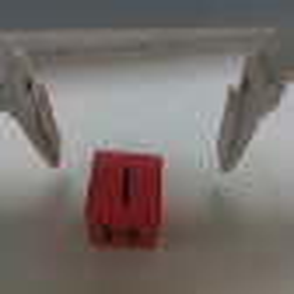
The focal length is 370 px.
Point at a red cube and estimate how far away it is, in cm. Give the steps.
Location: (124, 208)
Opposite edges: (89, 199), (159, 199)
Size in pixels = 159 - 89 = 70 px
Physical size ≈ 3.3 cm
Distance from the camera = focal length × physical size / size in pixels = 370 × 3.3 / 70 = 17.4 cm
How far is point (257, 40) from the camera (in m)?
0.296
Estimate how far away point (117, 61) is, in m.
0.274
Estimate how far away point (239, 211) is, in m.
0.215
